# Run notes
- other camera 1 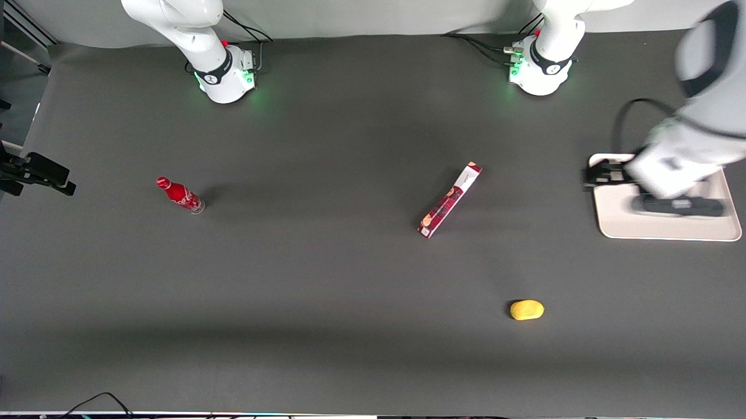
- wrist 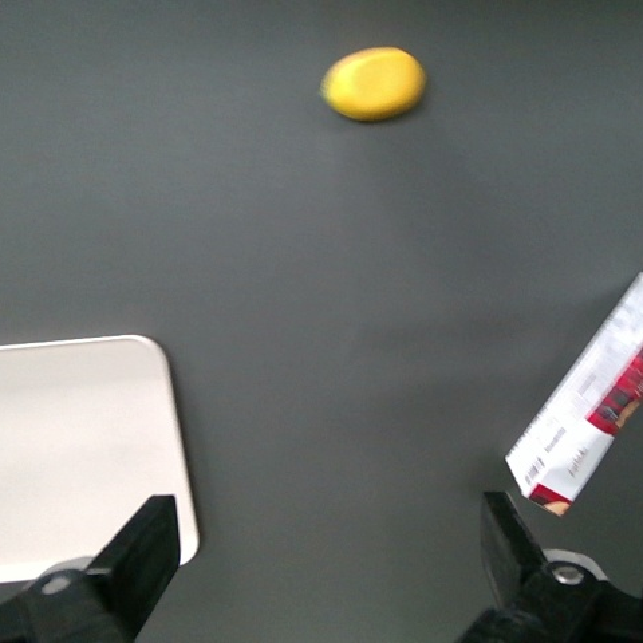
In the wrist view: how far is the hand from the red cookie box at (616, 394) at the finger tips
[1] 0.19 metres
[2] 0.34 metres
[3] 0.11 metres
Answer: 2
